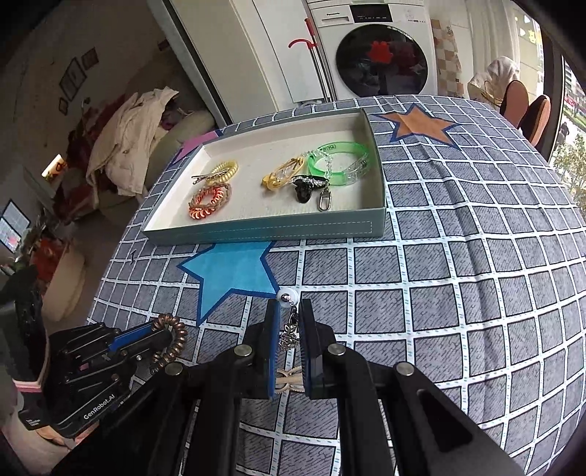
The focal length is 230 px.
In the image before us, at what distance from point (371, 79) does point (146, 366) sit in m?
1.358

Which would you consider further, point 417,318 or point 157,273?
point 157,273

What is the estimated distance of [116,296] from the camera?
26.2 cm

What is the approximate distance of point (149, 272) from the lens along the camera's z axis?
0.256m

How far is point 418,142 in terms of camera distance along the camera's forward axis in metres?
0.238

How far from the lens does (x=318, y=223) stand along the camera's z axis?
0.598 feet

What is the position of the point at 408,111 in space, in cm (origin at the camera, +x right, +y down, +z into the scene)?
(21.2, -24.3, 29.6)

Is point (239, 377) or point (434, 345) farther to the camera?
point (434, 345)

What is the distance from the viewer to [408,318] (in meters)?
0.139

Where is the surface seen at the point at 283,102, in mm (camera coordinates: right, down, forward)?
(-19, -767, 993)

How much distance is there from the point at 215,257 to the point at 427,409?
224 mm

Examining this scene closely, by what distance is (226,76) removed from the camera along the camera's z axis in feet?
2.585

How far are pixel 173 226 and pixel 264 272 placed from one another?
0.180 m

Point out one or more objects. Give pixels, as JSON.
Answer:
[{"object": "earring", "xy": [289, 322]}]

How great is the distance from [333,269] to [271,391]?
0.424ft

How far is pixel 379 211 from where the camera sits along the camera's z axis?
0.157m

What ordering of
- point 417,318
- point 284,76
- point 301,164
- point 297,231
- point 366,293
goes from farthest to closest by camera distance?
point 284,76, point 301,164, point 297,231, point 366,293, point 417,318

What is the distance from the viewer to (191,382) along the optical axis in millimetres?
61
